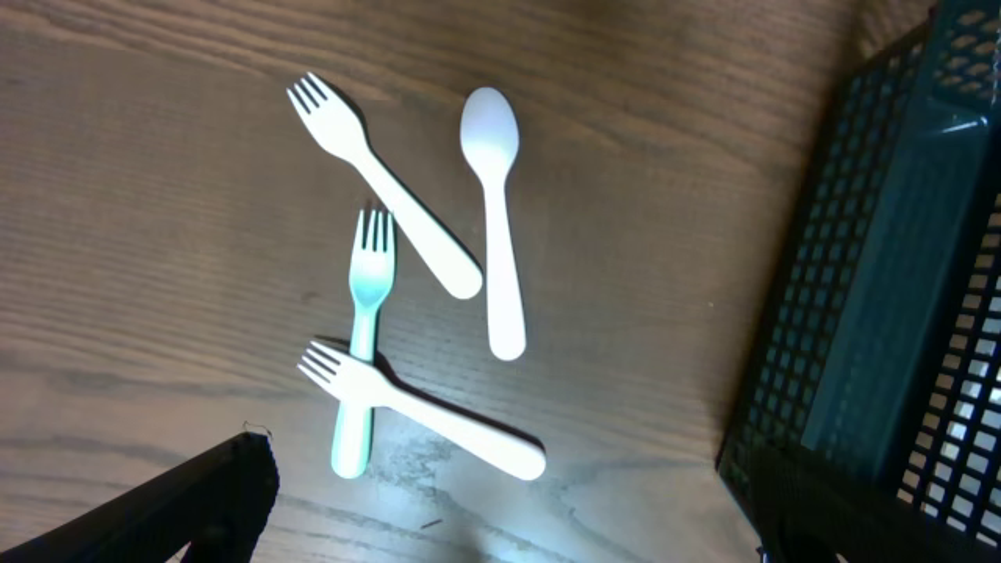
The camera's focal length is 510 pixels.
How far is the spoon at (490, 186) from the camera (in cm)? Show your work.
True size ≈ 15.8 cm
Edge pixels: (487, 88), (496, 355)
Size in pixels = √((496 - 487)² + (355 - 88)²) = 267 px
Depth = focal length × true size / size in pixels = 510 × 15.8 / 267 = 30.2 cm
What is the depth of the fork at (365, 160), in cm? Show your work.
True size ≈ 16.0 cm
Edge pixels: (297, 82), (479, 289)
Size in pixels = √((479 - 297)² + (289 - 82)²) = 276 px
Depth = focal length × true size / size in pixels = 510 × 16.0 / 276 = 29.6 cm
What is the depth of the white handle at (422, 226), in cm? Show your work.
True size ≈ 10.3 cm
Edge pixels: (367, 155), (474, 294)
Size in pixels = √((474 - 367)² + (294 - 155)²) = 175 px
Depth = focal length × true size / size in pixels = 510 × 10.3 / 175 = 30.0 cm
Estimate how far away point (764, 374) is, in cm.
29.4
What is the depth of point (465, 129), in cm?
29.5
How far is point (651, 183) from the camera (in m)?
0.307
